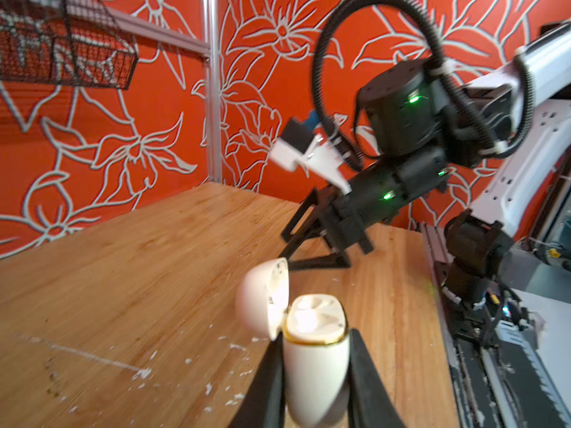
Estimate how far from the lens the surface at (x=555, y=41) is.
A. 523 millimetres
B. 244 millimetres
B.

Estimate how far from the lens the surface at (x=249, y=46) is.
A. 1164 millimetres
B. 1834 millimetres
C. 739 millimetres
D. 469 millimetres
C.

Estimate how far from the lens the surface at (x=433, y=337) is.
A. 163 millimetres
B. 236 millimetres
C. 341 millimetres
C.

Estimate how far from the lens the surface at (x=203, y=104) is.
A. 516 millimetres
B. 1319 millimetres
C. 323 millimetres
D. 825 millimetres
D.

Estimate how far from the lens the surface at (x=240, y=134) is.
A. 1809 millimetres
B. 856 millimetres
B.

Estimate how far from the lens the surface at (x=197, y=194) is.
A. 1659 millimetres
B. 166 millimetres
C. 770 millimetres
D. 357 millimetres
C.

